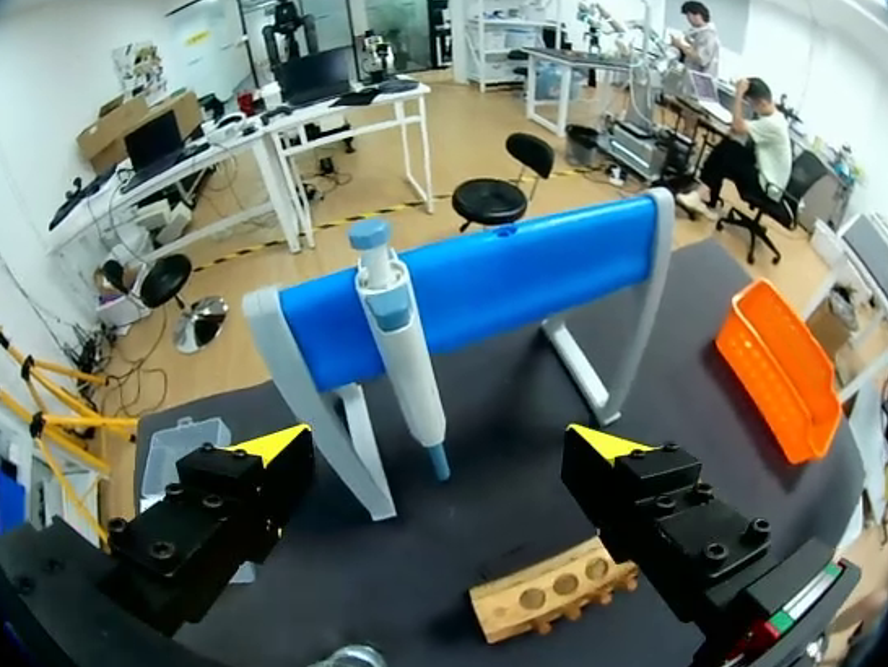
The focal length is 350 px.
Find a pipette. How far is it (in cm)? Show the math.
Position in the image: (402, 345)
Opposite edges: (381, 356), (427, 344)
Size in pixels = sqrt((427 - 381)**2 + (356 - 344)**2) = 48 px
Real size ~ 2.3 cm
Depth = focal length * real size / size in pixels = 350 * 2.3 / 48 = 16.8 cm
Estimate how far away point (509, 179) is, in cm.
218.2
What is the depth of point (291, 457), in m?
0.087
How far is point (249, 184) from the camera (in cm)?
249.9
